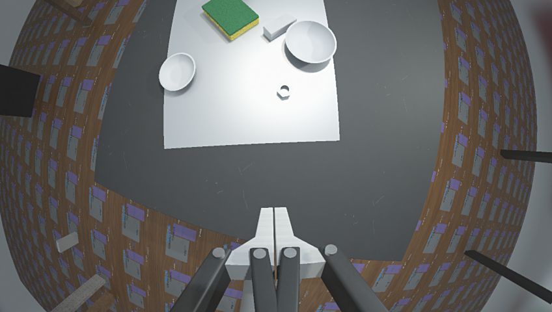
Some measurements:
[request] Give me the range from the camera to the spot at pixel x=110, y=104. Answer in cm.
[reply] Somewhere near 33.8 centimetres.
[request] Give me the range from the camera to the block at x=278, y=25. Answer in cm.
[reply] Somewhere near 32.1 centimetres.
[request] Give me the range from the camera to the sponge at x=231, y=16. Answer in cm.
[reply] Somewhere near 31.7 centimetres.
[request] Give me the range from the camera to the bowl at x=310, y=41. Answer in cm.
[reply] Somewhere near 34.7 centimetres.
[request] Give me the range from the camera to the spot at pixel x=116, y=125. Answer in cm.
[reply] Somewhere near 34.1 centimetres.
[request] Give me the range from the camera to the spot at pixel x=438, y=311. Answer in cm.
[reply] Somewhere near 119.2 centimetres.
